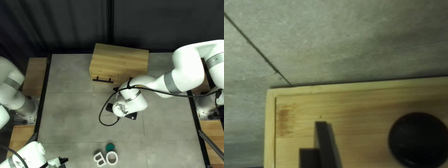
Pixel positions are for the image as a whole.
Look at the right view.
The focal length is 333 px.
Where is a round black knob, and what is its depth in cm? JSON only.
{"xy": [420, 141], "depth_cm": 17.1}
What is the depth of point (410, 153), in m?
0.172
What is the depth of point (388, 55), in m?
0.181
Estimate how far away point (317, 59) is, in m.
0.184
